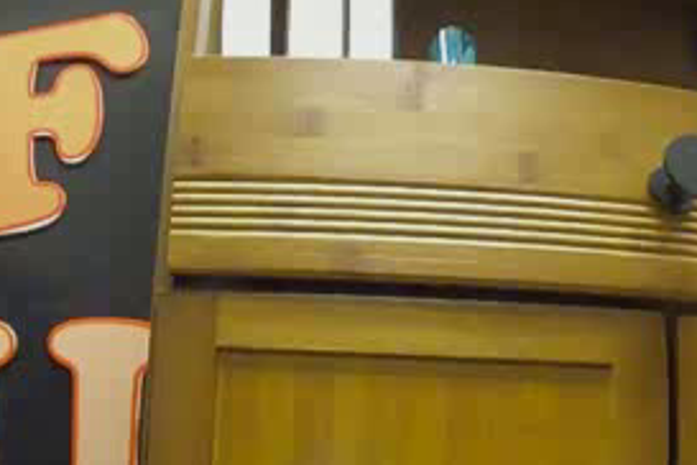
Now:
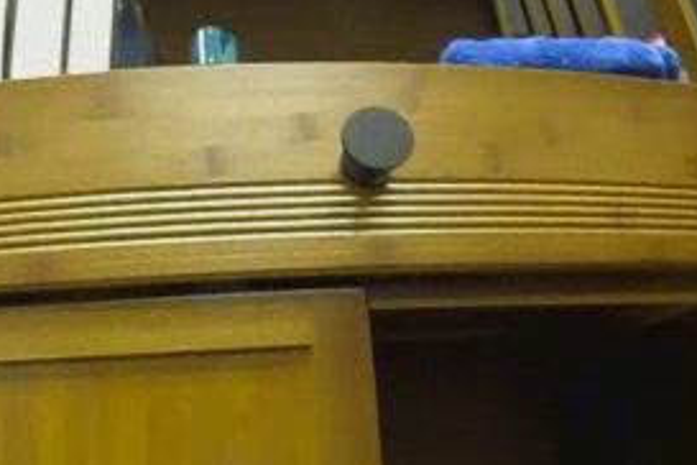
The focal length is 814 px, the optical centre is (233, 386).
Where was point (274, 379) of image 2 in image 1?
[573, 395]
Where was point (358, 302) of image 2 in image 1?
[658, 326]
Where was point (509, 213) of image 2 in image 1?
out of view
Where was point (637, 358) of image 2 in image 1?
out of view
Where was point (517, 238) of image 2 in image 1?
out of view
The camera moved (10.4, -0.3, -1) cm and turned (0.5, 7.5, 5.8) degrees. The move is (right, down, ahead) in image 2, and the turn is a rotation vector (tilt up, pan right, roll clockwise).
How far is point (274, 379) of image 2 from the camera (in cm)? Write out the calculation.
In image 1: (573, 395)
Lens distortion: too large to triangulate
Depth ≈ 43.1 cm
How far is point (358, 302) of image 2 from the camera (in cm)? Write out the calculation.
In image 1: (658, 326)
Lens distortion: too large to triangulate
Depth ≈ 43.8 cm
